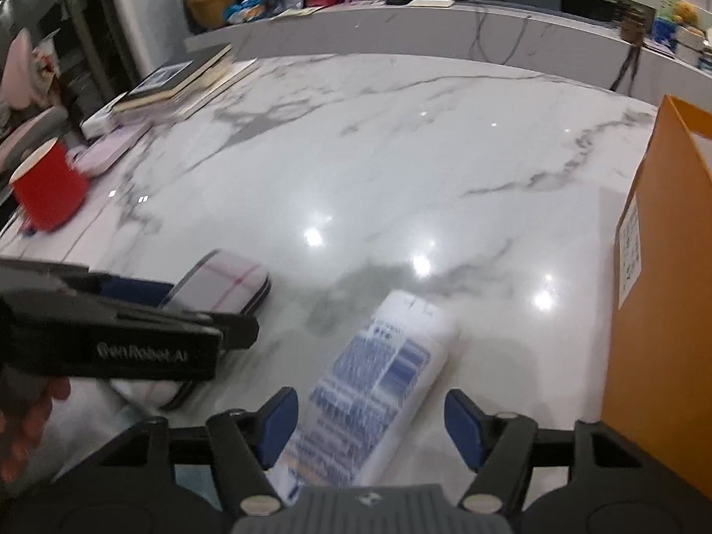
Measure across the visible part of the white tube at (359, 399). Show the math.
True size: about 4.5 cm
Endpoints: (321, 378), (408, 427)
Size in the image = sqrt((408 - 321)^2 + (427 - 378)^2) = 100 px
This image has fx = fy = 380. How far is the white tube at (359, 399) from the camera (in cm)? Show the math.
Distance = focal length * true size / size in the image = 380 * 4.5 / 100 = 17.1 cm
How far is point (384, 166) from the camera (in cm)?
30.2
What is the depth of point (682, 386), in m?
0.08
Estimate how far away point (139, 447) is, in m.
0.07
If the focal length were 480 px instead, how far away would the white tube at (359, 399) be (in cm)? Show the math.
Distance = focal length * true size / size in the image = 480 * 4.5 / 100 = 21.6 cm
